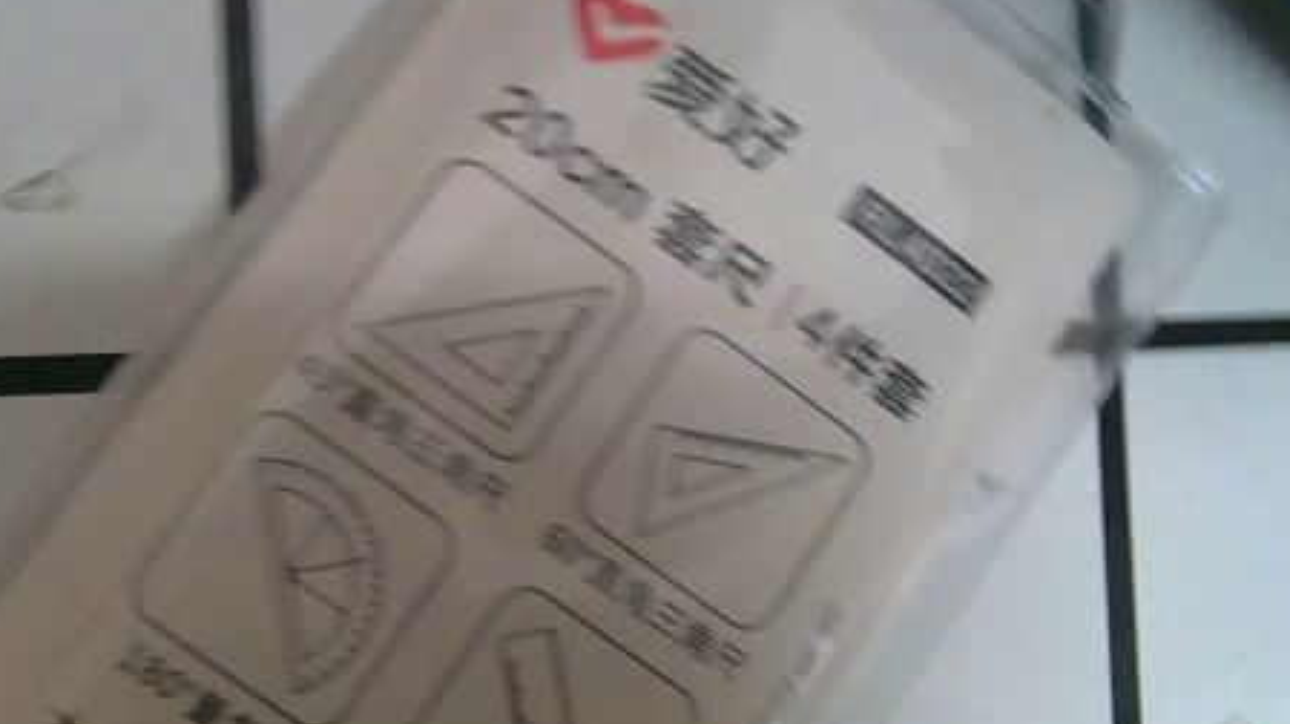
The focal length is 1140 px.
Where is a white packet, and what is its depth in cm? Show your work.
Pixel: (576, 501)
Opposite edges: (200, 279), (879, 722)
Span in pixels = √((879 - 200)² + (722 - 279)²) = 811 px
True span ≈ 8.9 cm
Depth = focal length · true span / span in pixels = 1140 · 8.9 / 811 = 12.5 cm
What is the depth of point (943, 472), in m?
0.129
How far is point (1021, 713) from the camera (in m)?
0.131
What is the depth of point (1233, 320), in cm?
13.7
